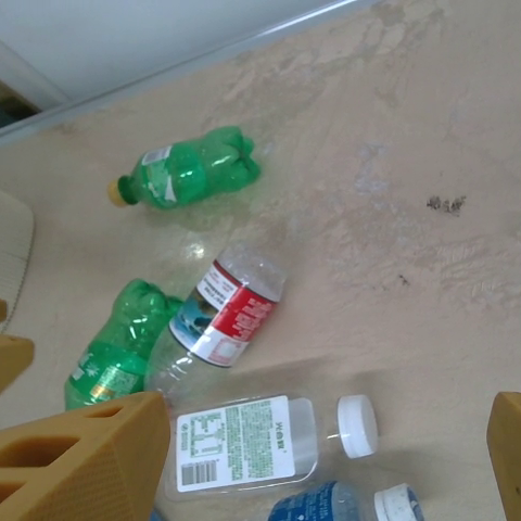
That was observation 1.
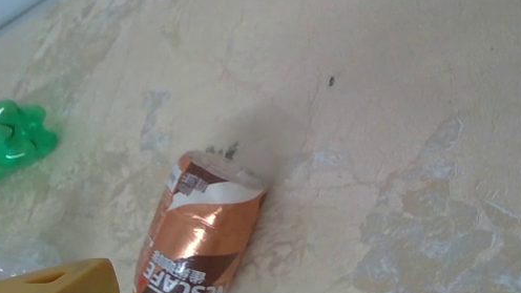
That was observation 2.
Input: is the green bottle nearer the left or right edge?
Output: Left
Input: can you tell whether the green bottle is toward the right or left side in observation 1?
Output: Left
